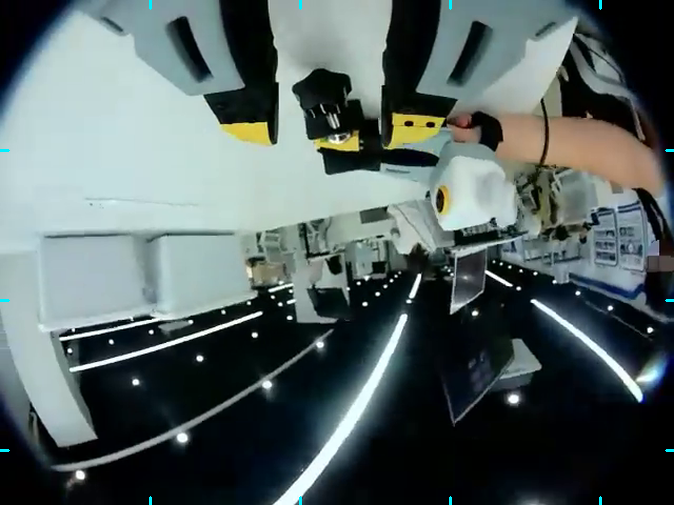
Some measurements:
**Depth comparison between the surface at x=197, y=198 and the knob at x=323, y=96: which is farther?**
surface at x=197, y=198

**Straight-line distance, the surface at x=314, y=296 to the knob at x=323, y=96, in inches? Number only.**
87.8

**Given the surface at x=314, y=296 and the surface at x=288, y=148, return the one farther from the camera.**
surface at x=314, y=296

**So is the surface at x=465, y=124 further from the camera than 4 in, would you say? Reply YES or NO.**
YES

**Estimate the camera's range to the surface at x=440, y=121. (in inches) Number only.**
2.8

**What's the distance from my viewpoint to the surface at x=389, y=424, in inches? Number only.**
74.8

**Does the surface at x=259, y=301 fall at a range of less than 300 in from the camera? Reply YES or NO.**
YES

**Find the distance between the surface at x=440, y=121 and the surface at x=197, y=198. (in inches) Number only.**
16.4

